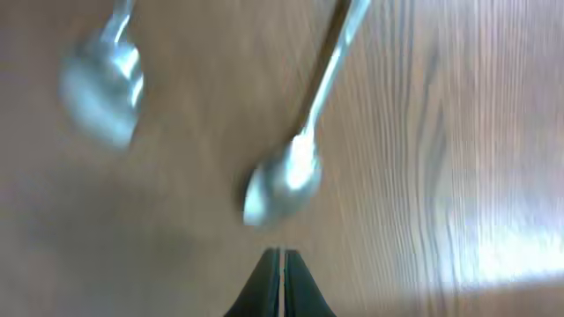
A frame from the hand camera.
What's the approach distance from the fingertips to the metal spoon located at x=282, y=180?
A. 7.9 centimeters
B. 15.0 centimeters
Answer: A. 7.9 centimeters
